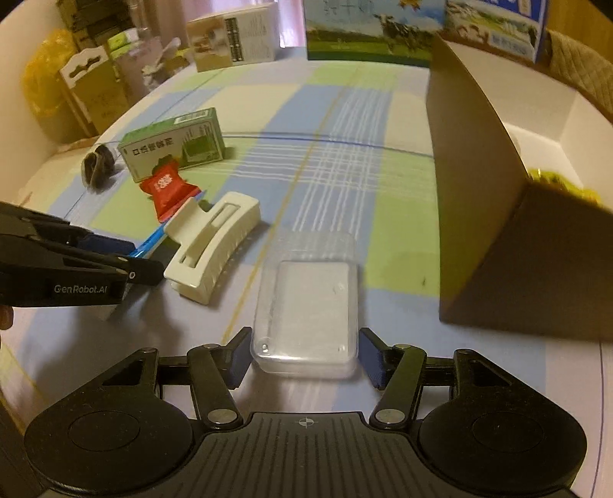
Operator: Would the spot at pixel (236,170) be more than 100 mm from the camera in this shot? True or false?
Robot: True
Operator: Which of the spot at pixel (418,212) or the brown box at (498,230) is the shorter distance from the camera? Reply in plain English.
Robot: Comparing the spot at pixel (418,212) with the brown box at (498,230), the nearer to the camera is the brown box at (498,230).
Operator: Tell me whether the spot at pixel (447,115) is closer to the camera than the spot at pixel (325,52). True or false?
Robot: True
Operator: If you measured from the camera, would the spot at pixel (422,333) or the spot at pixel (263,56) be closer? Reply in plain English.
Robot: In this photo, of the spot at pixel (422,333) and the spot at pixel (263,56), the one closer to the camera is the spot at pixel (422,333).
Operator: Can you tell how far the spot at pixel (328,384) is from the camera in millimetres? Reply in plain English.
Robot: The spot at pixel (328,384) has a depth from the camera of 150 mm.
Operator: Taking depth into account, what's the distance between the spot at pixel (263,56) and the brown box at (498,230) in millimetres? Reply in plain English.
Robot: Between the spot at pixel (263,56) and the brown box at (498,230), the distance is 593 mm.
